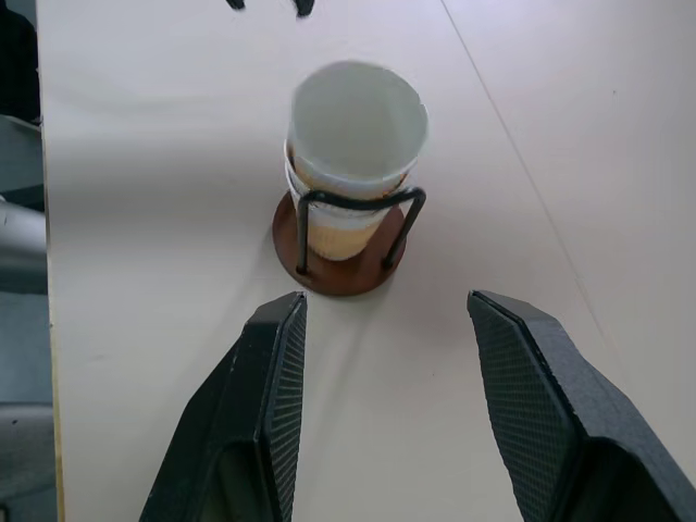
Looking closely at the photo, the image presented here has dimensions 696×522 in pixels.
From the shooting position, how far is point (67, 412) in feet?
0.88

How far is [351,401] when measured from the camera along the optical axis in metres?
0.29

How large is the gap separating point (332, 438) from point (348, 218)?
0.476ft

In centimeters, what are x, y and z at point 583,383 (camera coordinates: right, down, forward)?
(3.7, 1.8, 6.5)

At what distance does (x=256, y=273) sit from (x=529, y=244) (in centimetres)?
22.3

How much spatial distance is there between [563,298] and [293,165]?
0.804 ft

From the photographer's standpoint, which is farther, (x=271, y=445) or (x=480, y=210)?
(x=480, y=210)

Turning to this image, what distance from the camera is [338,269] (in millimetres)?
312

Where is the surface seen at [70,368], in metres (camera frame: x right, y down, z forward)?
(-0.178, 0.070, 0.278)

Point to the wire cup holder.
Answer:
(345,258)

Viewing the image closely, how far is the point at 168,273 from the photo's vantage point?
0.32 metres

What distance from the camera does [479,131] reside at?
1.277 feet

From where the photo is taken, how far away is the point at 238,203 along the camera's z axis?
34.2 centimetres

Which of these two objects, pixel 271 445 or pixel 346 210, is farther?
pixel 346 210

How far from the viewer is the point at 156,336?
29.7 centimetres

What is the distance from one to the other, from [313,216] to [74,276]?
0.18 m

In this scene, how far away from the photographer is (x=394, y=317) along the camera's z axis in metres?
0.32

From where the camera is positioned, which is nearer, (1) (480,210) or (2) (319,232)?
(2) (319,232)
